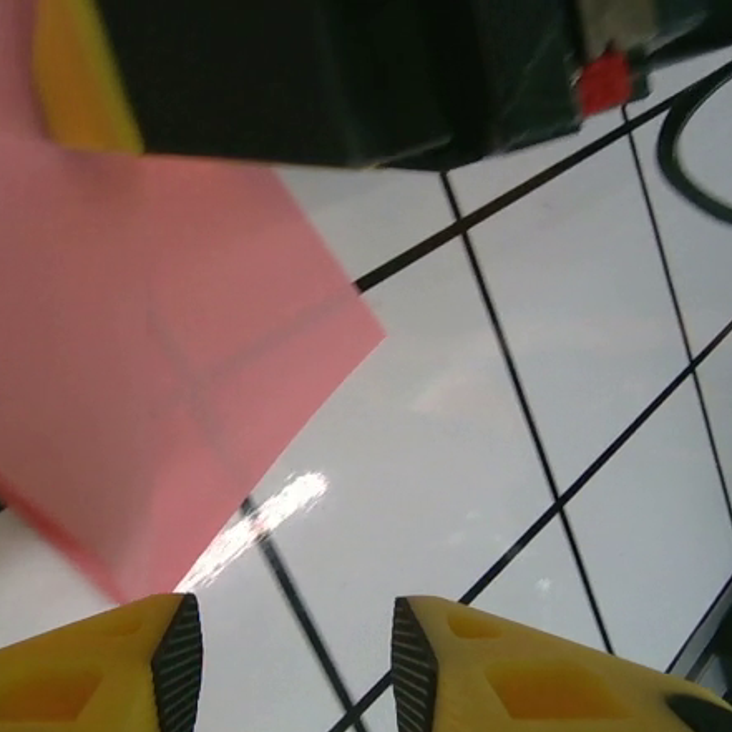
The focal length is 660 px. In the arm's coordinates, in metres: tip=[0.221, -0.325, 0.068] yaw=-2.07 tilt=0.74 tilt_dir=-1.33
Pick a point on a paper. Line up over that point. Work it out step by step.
Paper: pixel (126, 366)
Where the gripper would land: (141, 544)
Offset right in the picture ≈ -0.004 m
Offset up in the picture ≈ 0.039 m
Picture right, in the arm's axes = (cos(yaw), sin(yaw)) = (cos(-2.07), sin(-2.07)) = (-0.479, -0.878)
Picture up, in the arm's axes = (-sin(yaw), cos(yaw)) = (0.878, -0.479)
Move = offset right × picture right + offset up × picture up = -0.004 × (-0.479, -0.878) + 0.039 × (0.878, -0.479) = (0.036, -0.015) m
Target = tip + move = (0.221, -0.325) + (0.036, -0.015) = (0.257, -0.340) m
Length of the move = √(0.036² + (-0.015)²) = 0.039 m
Already lined up (within 0.02 m)? 0.039 ≥ 0.02, so no
